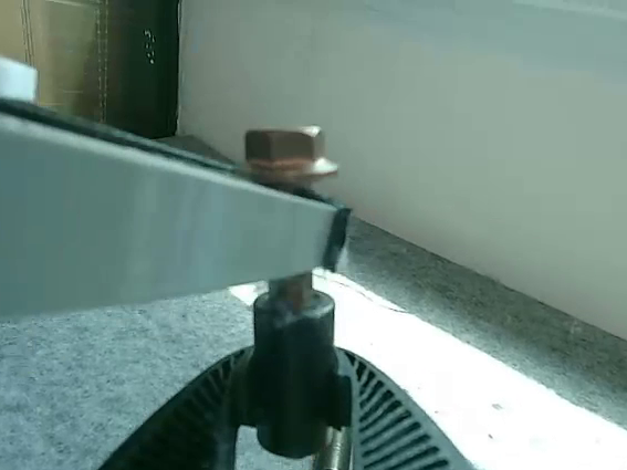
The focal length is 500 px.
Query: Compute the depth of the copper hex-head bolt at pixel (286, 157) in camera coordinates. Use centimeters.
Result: about 10.2 centimeters
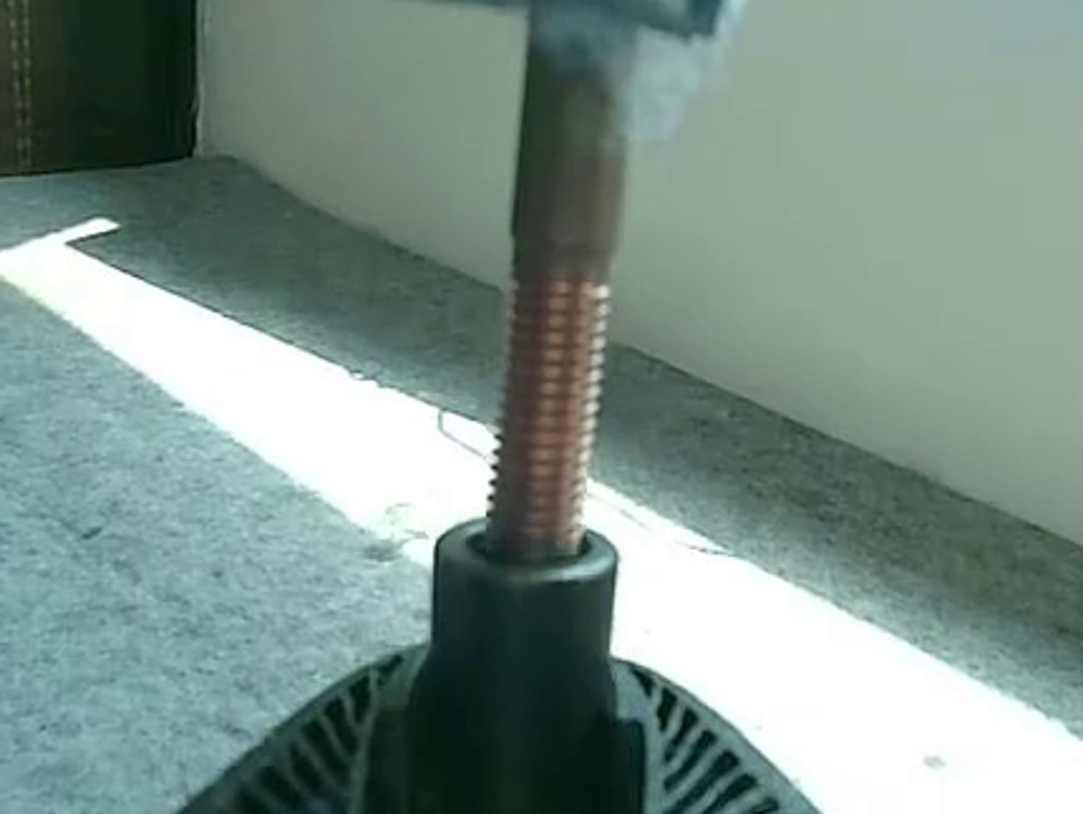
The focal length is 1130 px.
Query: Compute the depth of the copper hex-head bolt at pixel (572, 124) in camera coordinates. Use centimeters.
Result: about 11.0 centimeters
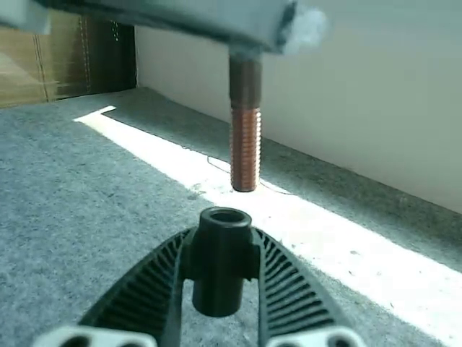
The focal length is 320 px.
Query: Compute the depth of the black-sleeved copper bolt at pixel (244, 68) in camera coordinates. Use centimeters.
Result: about 9.4 centimeters
